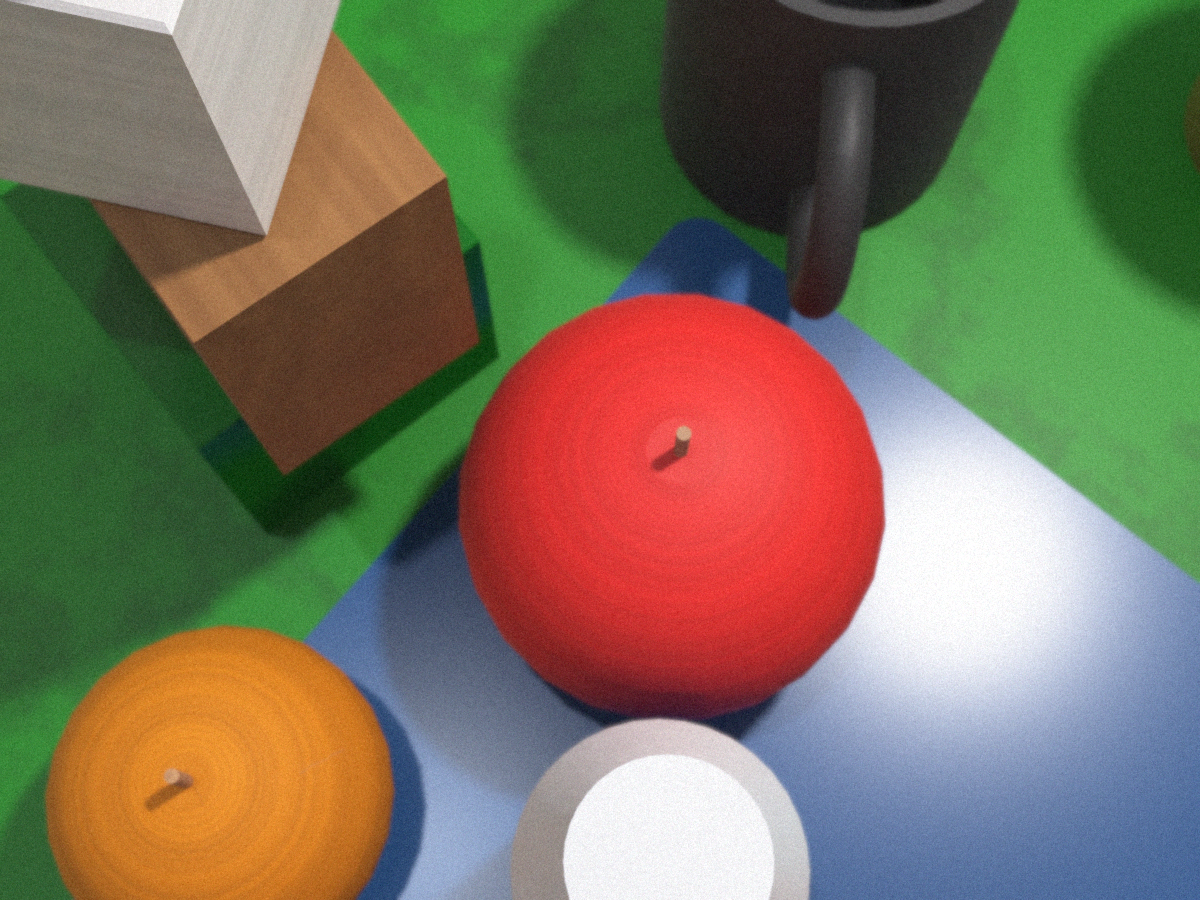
- Estimate the camera's range to the spot at (702, 340).
- Maybe 29.1 cm.
- Tell me how far into the scene the spot at (723, 619) sits, measured from the camera.
- The spot at (723, 619) sits about 28.1 cm away.
- distance camera the mug @ (769, 115)
- About 32.5 cm.
- Checking: how far is the spot at (685, 664) from my camera right now?
- That's 28.5 cm.
- What's the camera-distance offset of the spot at (21, 424) beyond the spot at (302, 870)?
- 7.6 cm.
